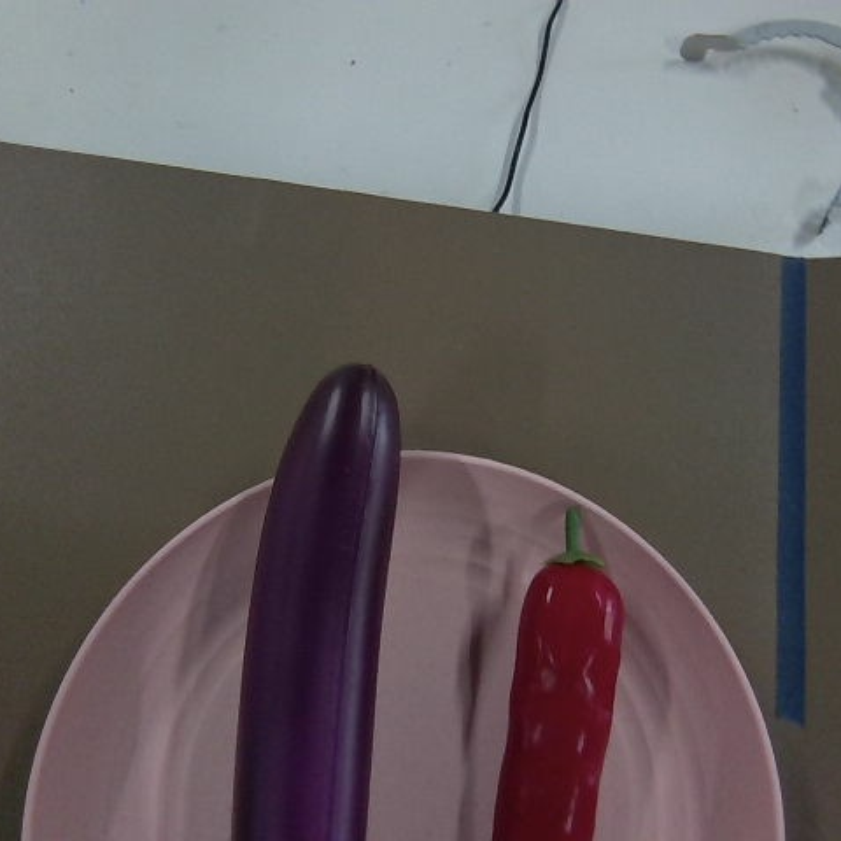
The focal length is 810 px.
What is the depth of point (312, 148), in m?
0.504
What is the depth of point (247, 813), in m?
0.229
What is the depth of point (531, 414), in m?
0.322
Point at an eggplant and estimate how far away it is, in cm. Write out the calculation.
Pixel: (309, 666)
Edges: (251, 598), (380, 610)
Span in the image = √((380 − 251)² + (610 − 598)²) = 130 px
Actual span ≈ 3.9 cm
Distance from the camera = focal length × actual span ÷ span in the image = 810 × 3.9 ÷ 130 = 24.3 cm
